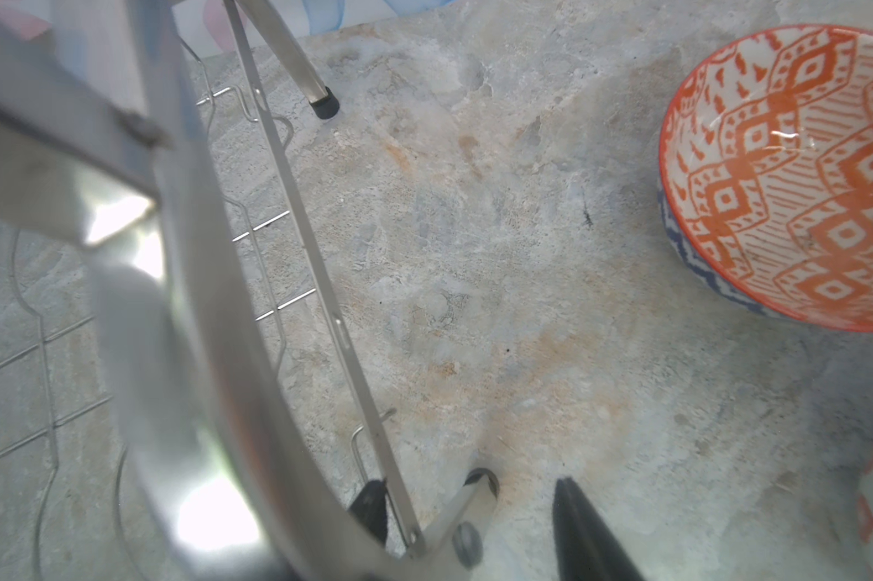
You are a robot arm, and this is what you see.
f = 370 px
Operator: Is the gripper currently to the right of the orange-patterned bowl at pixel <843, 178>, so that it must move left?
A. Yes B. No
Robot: B.
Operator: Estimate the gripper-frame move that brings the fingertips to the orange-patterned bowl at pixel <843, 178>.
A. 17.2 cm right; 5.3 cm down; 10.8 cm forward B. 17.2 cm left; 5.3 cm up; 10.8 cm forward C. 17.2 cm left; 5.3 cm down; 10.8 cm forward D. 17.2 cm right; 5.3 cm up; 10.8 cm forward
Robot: D.
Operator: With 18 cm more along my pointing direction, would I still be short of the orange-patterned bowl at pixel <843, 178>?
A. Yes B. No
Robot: B.
